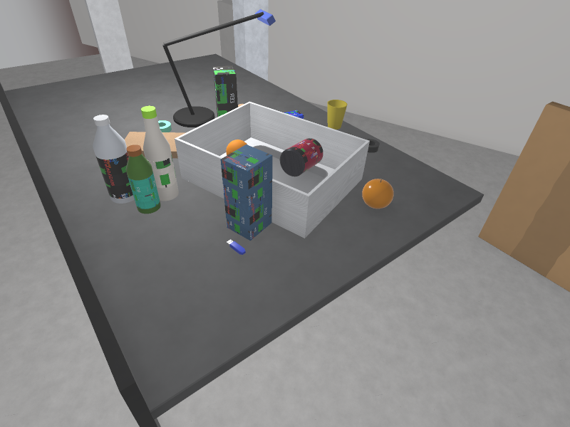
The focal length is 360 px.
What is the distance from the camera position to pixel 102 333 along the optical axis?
0.504 metres

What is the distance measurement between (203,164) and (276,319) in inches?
17.36

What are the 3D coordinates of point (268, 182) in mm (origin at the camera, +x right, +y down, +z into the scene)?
(-34, -66, 774)

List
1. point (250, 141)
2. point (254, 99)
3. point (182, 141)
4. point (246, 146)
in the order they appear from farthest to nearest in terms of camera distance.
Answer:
point (254, 99) → point (250, 141) → point (182, 141) → point (246, 146)

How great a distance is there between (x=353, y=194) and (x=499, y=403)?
115.3 cm

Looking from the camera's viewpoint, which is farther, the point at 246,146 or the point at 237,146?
the point at 237,146

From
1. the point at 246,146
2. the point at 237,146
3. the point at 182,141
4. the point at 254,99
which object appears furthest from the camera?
the point at 254,99

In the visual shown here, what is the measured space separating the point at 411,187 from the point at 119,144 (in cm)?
74.7

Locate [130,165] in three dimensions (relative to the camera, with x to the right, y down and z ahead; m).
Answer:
(-0.339, -0.106, 0.795)

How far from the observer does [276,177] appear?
0.998 metres

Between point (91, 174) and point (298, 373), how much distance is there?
1.099 meters

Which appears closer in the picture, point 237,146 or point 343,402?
point 237,146

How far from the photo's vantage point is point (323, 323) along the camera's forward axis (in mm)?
1694

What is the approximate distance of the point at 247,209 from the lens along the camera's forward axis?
75.6cm

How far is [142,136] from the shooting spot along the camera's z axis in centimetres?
111.6

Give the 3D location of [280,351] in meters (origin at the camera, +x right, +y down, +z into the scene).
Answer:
(-0.020, 0.603, 1.577)

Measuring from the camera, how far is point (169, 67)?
1.669 metres

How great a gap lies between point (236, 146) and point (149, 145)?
0.233 m

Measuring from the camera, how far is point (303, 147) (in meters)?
0.918

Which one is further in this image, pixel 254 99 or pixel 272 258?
pixel 254 99

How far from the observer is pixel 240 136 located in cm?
112.8

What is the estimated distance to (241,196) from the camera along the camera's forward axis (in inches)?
29.29

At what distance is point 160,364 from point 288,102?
1.093 m
